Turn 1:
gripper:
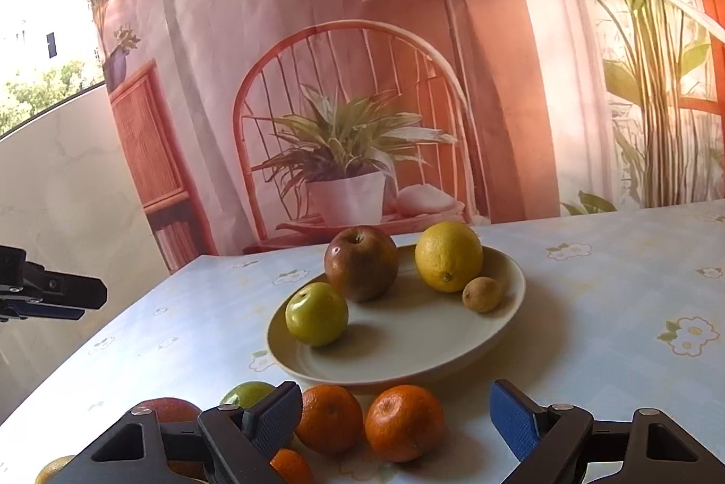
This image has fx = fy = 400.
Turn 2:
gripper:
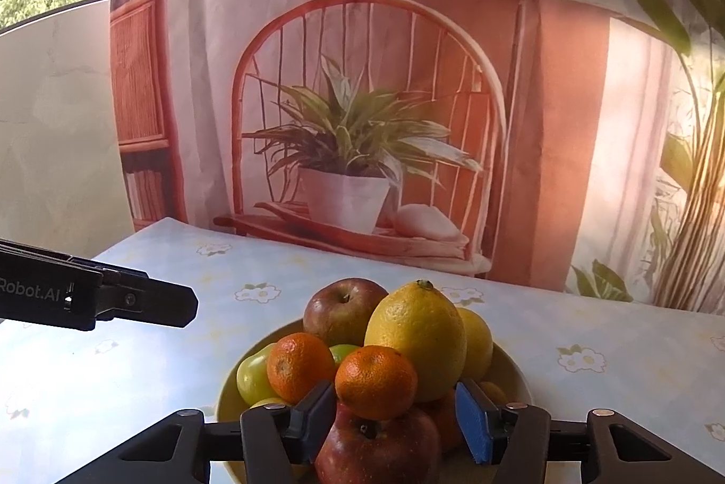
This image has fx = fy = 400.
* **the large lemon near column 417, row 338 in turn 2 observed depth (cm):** 19
